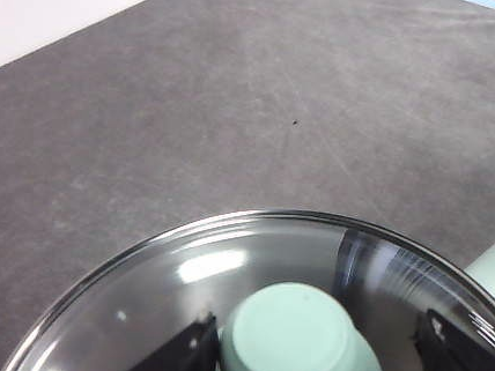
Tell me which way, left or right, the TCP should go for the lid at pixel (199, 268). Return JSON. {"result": "left"}
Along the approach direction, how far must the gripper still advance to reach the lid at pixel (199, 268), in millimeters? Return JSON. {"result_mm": 62}
